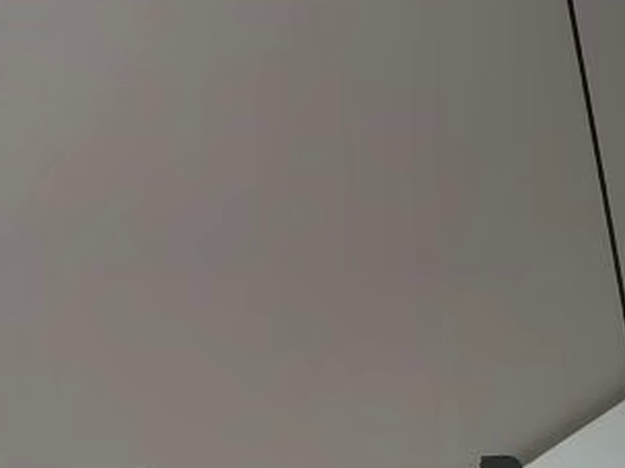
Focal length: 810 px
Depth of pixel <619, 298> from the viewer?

approximately 51.5 cm

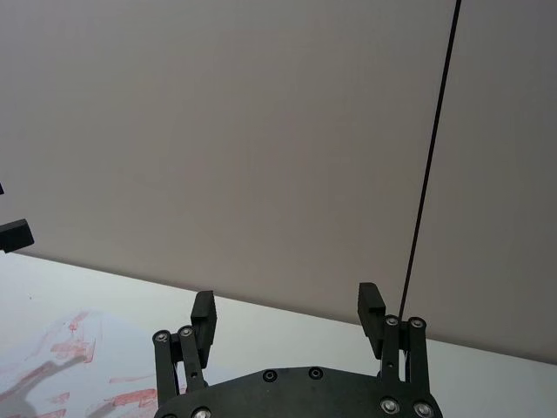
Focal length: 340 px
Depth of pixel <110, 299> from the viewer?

approximately 49.0 cm

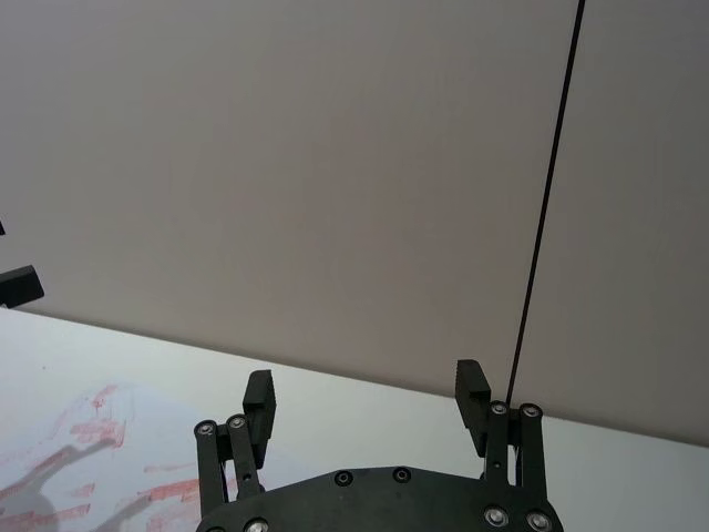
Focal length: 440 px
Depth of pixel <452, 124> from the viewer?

approximately 35.4 cm

